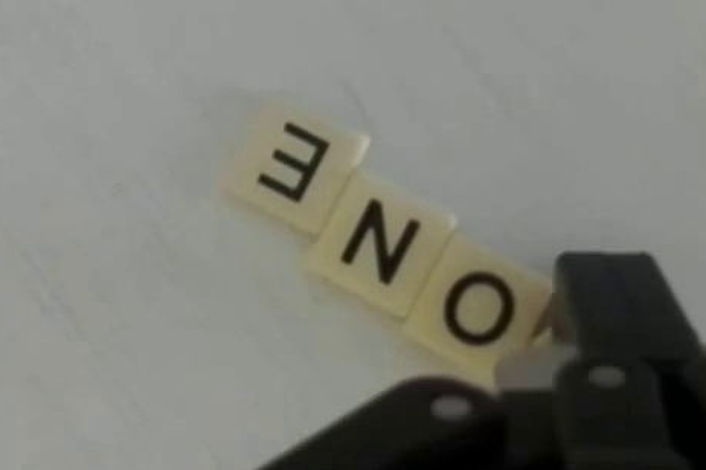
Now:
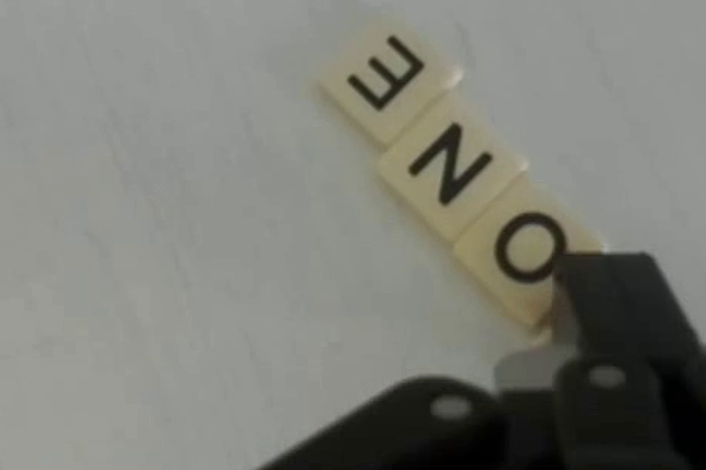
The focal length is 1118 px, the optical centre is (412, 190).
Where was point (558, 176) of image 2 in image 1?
[490, 229]
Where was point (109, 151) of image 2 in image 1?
[34, 299]
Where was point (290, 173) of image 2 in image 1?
[220, 279]
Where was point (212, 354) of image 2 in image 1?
out of view
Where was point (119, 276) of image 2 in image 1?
[78, 421]
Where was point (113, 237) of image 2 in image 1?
[61, 383]
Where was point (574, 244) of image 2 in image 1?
[522, 294]
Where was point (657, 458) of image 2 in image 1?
on the gripper
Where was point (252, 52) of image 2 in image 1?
[151, 166]
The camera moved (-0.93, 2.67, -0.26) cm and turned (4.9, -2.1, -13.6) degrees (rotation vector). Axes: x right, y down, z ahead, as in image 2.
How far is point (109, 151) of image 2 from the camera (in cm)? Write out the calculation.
Same point in image 1: (34, 299)
Lens distortion: small
Corrected for the turn = (34, 299) rotated by (-4.9, 2.1, 13.6) degrees = (50, 306)
Parallax in y = 306 - 151 = 155 px
Pixels from centre = 306 - 190 = 116 px
Depth = (focal length * move down - pixels from centre * move ahead) / parallax = (1118 * 2.67 - 116 * (-0.26)) / 155 = (2985.06 - (-30.16)) / 155 = 3015.22 / 155 = 19.5 cm
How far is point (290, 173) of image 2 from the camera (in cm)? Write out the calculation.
Same point in image 1: (220, 279)
Lens distortion: small
Corrected for the turn = (220, 279) rotated by (-4.9, 2.1, 13.6) degrees = (233, 331)
Parallax in y = 331 - 173 = 158 px
Pixels from centre = 331 - 190 = 141 px
Depth = (focal length * move down - pixels from centre * move ahead) / parallax = (1118 * 2.67 - 141 * (-0.26)) / 158 = (2985.06 - (-36.66)) / 158 = 3021.72 / 158 = 19.1 cm
